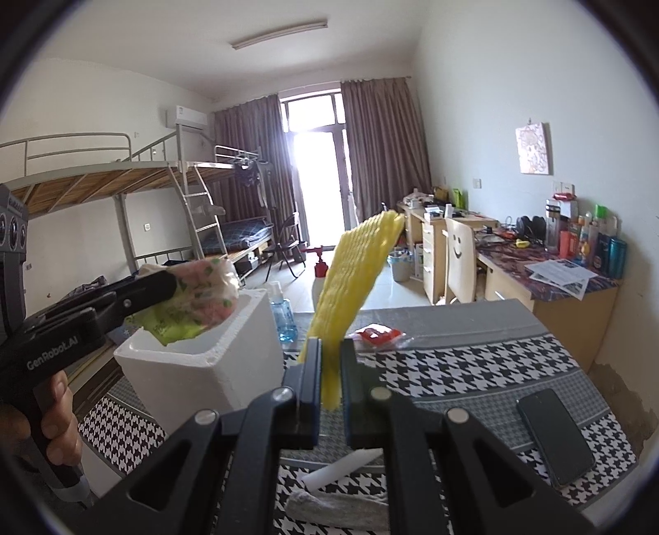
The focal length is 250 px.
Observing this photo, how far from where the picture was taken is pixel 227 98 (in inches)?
125.37

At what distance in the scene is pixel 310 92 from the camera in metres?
3.108

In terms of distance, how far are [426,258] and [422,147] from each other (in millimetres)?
2189

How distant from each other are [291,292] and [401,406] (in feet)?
8.625

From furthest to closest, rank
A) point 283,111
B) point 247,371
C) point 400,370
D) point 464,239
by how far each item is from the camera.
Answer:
point 283,111 > point 464,239 > point 400,370 > point 247,371

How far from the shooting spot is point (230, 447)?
0.063 metres

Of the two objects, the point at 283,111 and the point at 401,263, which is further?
the point at 283,111

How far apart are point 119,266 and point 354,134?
3475mm

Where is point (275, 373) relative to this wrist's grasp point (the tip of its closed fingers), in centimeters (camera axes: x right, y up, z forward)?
(-8.1, -10.0, 22.0)

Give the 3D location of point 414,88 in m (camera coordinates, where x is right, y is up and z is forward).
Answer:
(1.278, 2.905, 2.842)

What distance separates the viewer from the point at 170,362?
0.655 ft

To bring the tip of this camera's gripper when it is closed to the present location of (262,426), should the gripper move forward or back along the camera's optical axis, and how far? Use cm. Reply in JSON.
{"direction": "back", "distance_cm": 6.7}

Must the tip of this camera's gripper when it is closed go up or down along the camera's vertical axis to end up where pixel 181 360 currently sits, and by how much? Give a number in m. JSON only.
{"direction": "down", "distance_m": 0.040}

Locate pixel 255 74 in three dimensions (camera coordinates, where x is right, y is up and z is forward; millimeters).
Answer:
(-1143, 3154, 2767)

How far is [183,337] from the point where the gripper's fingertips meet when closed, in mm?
97

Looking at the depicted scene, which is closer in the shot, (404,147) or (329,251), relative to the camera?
(404,147)

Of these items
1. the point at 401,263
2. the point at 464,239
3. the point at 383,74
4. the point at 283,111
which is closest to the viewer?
the point at 464,239

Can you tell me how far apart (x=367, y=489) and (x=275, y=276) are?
3.090m

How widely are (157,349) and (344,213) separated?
3.751 meters

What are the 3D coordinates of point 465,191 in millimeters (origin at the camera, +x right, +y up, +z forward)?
(1350, 884, 2146)

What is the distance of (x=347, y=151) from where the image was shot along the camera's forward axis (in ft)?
11.410

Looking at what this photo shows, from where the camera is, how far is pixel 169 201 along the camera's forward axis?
8.755 ft

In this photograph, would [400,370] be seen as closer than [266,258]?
Yes

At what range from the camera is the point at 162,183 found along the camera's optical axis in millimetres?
2197

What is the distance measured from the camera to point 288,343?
49.7 cm

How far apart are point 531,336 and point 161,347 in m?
0.652

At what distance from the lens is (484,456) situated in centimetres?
4.8
